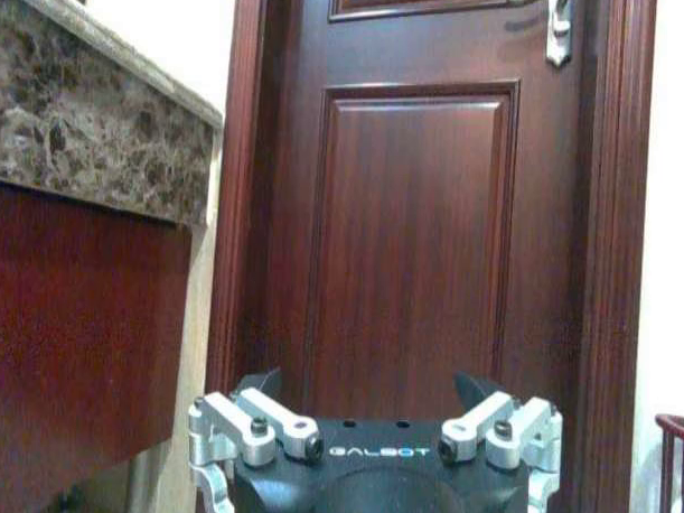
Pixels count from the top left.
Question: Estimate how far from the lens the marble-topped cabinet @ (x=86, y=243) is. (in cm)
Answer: Approximately 61.6 cm.

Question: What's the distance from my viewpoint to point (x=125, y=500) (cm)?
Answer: It's 79.8 cm away.

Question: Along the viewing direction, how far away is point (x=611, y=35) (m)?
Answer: Close to 0.597 m.

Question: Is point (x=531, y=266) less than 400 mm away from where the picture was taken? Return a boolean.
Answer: false

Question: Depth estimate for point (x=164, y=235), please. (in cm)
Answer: About 76.9 cm from the camera.

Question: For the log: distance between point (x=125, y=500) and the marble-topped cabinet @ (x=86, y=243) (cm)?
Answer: Close to 45.8 cm.

